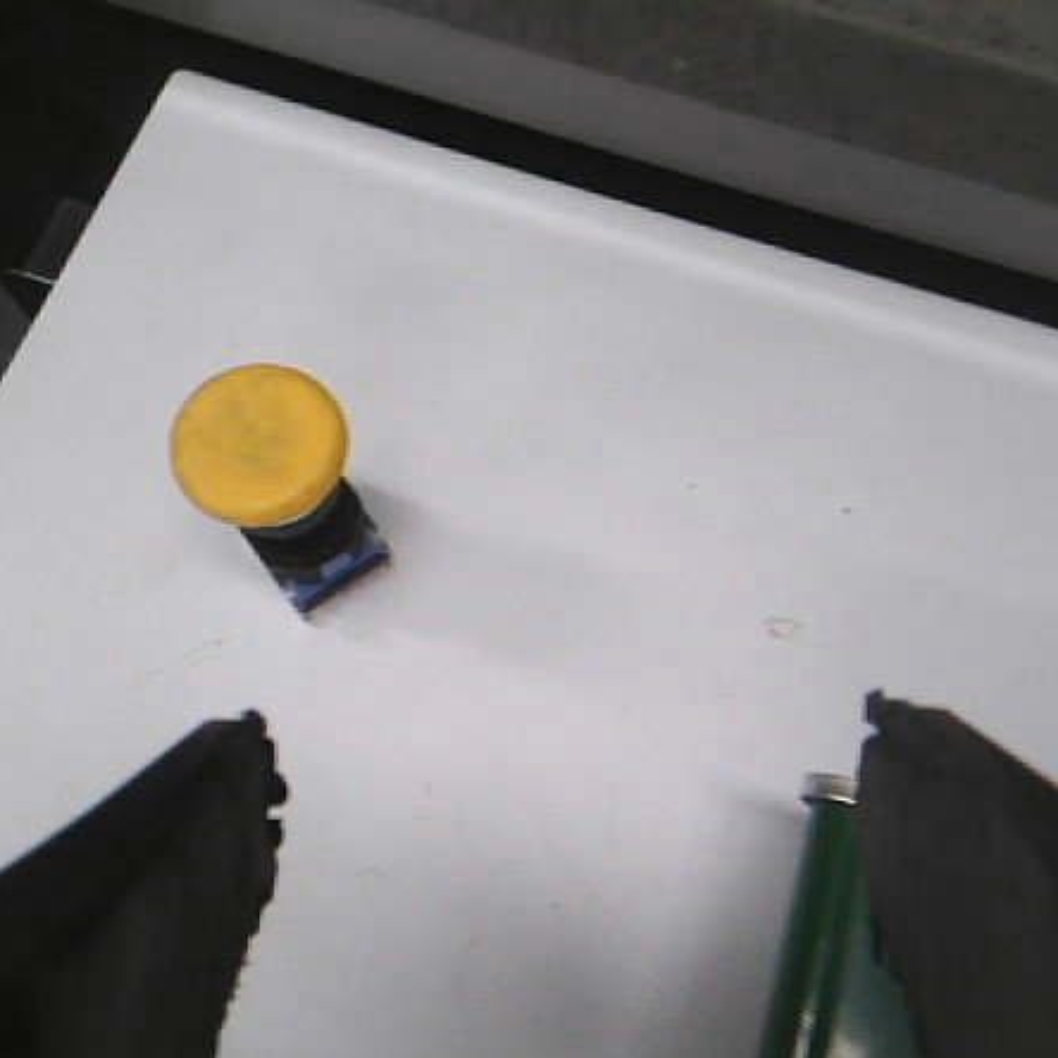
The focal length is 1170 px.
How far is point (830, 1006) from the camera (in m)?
0.220
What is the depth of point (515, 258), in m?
0.356
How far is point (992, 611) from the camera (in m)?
0.321
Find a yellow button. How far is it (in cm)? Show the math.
Location: (260, 434)
Endpoints: (172, 445), (349, 445)
Size in the image = 349 − 172 = 177 px
Real size ≈ 3.8 cm
Depth = focal length × real size / size in the image = 1170 × 3.8 / 177 = 25.1 cm
